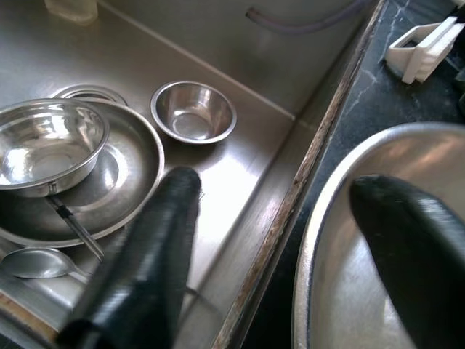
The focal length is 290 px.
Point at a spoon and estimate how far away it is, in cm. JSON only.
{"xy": [29, 262], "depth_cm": 26.7}
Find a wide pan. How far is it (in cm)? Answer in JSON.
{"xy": [127, 182], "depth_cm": 34.2}
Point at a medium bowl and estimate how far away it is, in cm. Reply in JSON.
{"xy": [48, 145], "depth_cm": 33.8}
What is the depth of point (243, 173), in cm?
40.7
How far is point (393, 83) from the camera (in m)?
0.205
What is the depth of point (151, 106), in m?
0.402
